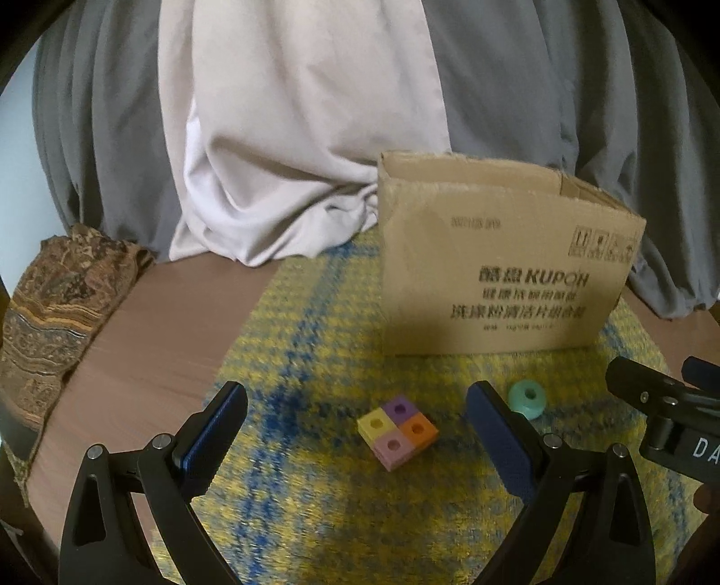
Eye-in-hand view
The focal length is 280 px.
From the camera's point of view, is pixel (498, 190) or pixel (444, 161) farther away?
pixel (444, 161)
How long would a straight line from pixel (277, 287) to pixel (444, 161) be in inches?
9.9
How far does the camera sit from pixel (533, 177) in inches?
9.9
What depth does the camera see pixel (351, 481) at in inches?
6.2
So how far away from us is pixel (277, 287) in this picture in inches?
13.6
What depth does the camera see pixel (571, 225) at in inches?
5.7
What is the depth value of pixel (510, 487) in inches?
2.5
